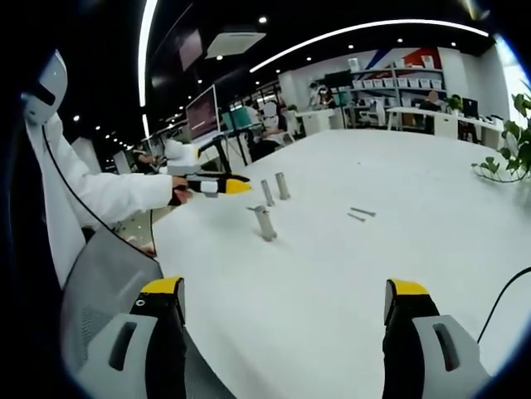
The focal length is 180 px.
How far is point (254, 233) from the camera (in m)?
0.339
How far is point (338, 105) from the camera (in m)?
3.388
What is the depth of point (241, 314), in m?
0.192
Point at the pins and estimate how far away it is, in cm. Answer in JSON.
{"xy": [265, 223], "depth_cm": 29.1}
